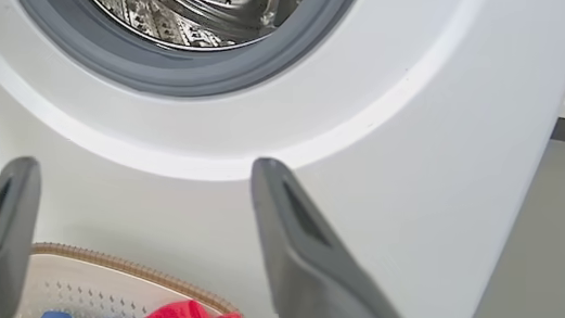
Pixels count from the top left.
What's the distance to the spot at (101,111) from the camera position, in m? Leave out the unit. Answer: 0.523
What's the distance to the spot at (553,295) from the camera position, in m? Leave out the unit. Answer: 0.773
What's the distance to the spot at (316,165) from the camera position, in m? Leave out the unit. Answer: 0.478
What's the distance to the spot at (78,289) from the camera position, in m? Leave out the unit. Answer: 0.558
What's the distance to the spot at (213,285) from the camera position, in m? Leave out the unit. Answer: 0.607
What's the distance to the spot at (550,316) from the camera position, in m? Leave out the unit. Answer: 0.745
